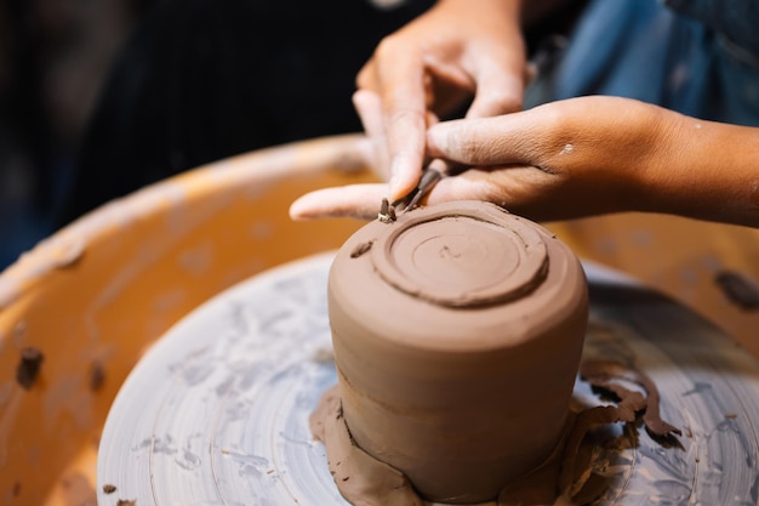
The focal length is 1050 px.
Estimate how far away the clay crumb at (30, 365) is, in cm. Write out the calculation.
Opposite edges: (34, 347), (24, 388)
True size ~ 2.3 cm
Apparent size = sqrt((34 - 24)**2 + (388 - 347)**2) = 42 px
Depth = focal length * true size / apparent size = 1050 * 2.3 / 42 = 57.5 cm
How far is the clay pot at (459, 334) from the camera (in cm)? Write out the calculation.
Opposite edges: (459, 201), (457, 503)
True size ~ 12.3 cm
Apparent size = sqrt((459 - 457)**2 + (503 - 201)**2) = 302 px
Depth = focal length * true size / apparent size = 1050 * 12.3 / 302 = 42.8 cm
